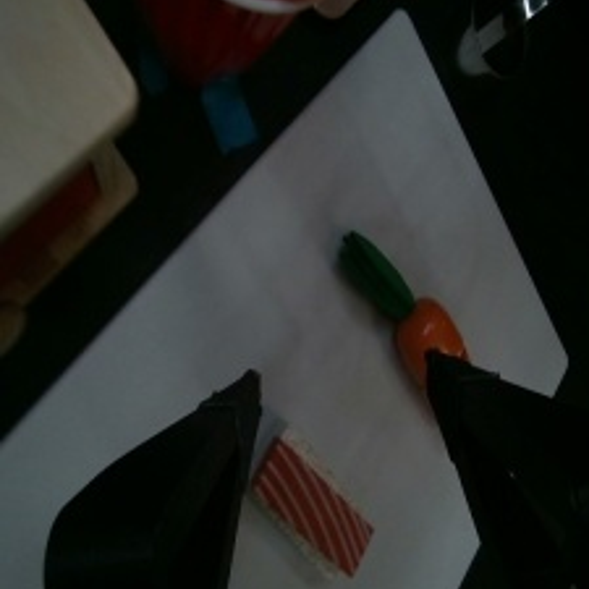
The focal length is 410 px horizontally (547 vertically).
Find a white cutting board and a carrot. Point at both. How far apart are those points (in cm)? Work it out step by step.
White cutting board: pixel (383, 153), depth: about 25.8 cm
Carrot: pixel (422, 323), depth: about 23.7 cm
Gap in the image plane: about 8.2 cm
Depth gap = 25.8 - 23.7 = 2.1 cm
Total distance = sqrt(gap in the image plane^2 + depth gap^2) = sqrt(8.2^2 + 2.1^2) = 8.5 cm
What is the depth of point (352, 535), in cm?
21.7
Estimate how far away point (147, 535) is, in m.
0.070
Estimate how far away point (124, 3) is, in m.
0.199
